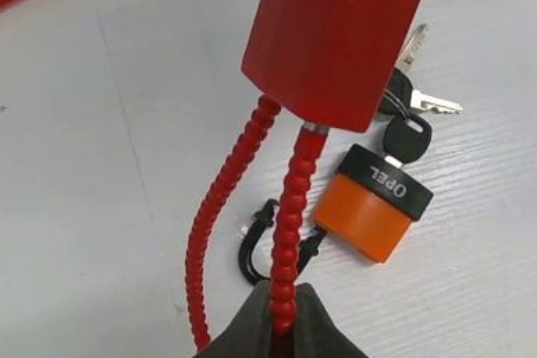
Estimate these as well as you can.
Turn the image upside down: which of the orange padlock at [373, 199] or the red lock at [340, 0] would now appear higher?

the orange padlock

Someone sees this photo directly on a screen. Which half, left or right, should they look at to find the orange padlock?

right

